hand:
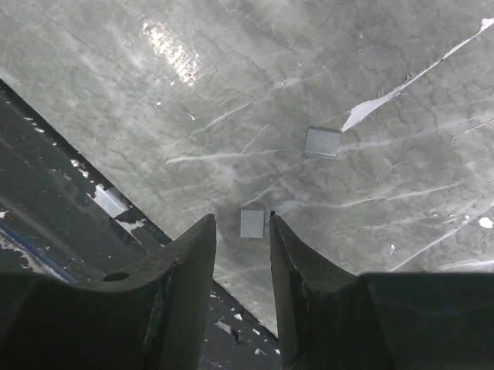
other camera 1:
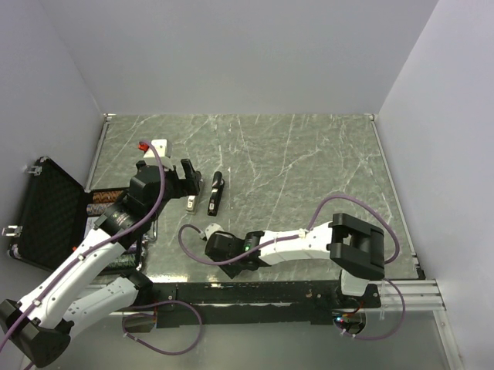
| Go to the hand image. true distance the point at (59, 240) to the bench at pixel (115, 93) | 9.0 cm |
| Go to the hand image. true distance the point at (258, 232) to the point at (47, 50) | 12.7 cm |
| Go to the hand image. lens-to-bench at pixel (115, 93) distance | 13.5 cm |
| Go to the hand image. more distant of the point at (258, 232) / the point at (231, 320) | the point at (231, 320) |
